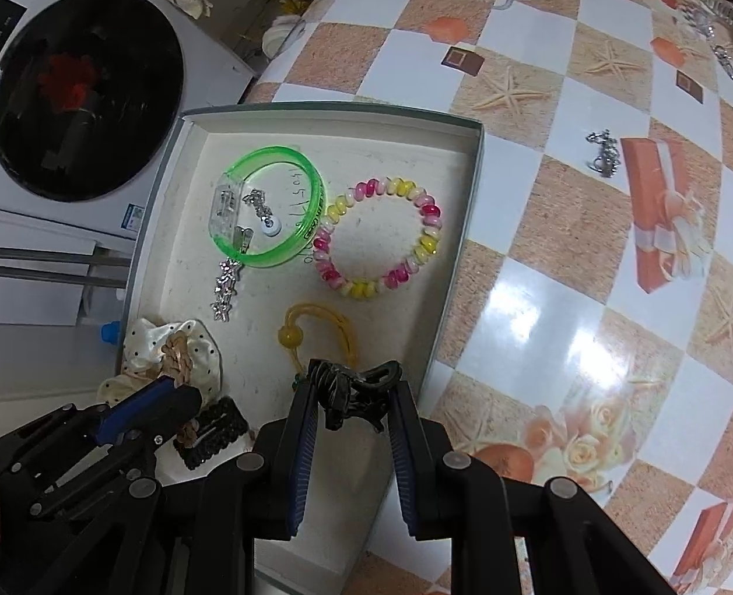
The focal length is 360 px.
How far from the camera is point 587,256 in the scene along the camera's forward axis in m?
0.17

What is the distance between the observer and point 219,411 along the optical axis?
21.6 cm

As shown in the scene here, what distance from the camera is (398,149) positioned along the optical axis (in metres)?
0.20

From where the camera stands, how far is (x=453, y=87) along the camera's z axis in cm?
19.5

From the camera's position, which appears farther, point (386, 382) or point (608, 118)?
point (608, 118)

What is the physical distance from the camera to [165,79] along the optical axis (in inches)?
25.65

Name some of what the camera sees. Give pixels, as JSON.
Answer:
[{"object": "yellow cord bracelet", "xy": [318, 328]}, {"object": "pink-yellow bead bracelet", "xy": [380, 235]}, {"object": "shallow white box", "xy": [452, 255]}, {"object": "green bangle", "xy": [276, 203]}]

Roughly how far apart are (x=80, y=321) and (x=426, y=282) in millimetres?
973

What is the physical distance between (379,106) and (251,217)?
11.0 cm

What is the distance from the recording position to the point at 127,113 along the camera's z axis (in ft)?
1.99

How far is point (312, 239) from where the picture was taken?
8.17 inches

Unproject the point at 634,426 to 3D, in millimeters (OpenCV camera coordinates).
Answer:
(154, 72, 152)

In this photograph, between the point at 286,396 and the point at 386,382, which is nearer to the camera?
the point at 386,382

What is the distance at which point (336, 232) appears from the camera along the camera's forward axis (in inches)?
8.08

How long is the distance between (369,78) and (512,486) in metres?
0.24

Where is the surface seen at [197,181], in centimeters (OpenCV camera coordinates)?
(-12.9, -9.0, 24.5)

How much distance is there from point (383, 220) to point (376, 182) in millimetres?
22

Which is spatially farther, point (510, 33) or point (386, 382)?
point (510, 33)
